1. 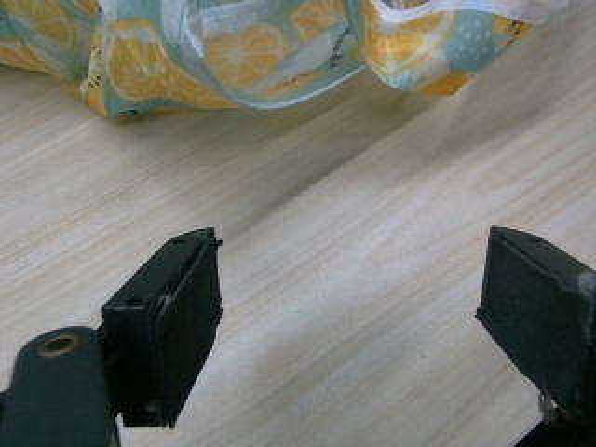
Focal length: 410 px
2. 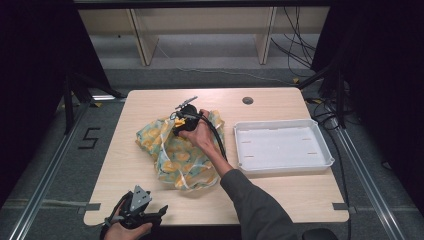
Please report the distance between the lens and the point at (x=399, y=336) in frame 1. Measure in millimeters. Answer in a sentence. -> The point at (x=399, y=336) in frame 1 sits about 126 millimeters away.
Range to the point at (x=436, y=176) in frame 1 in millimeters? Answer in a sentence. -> I'd estimate 152 millimeters.
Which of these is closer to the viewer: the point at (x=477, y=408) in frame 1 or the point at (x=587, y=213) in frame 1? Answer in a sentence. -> That's the point at (x=477, y=408) in frame 1.
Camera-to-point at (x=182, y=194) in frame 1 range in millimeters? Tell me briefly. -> 162 millimeters, roughly.
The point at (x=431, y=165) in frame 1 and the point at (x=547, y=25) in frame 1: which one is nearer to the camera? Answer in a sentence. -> The closer one is the point at (x=431, y=165) in frame 1.
